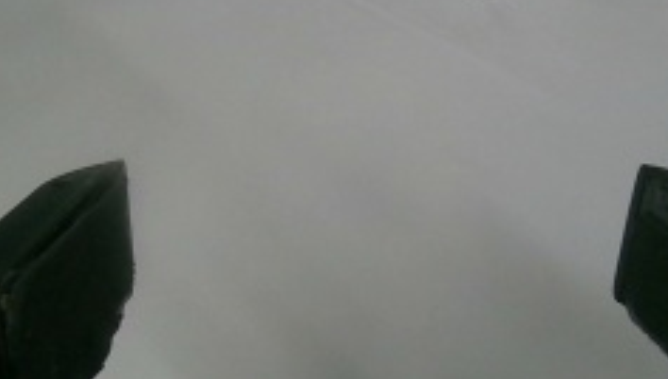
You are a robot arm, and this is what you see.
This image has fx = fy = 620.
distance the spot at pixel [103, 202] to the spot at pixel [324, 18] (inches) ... 8
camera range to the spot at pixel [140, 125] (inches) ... 10
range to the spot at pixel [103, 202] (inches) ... 3
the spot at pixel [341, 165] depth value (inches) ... 9
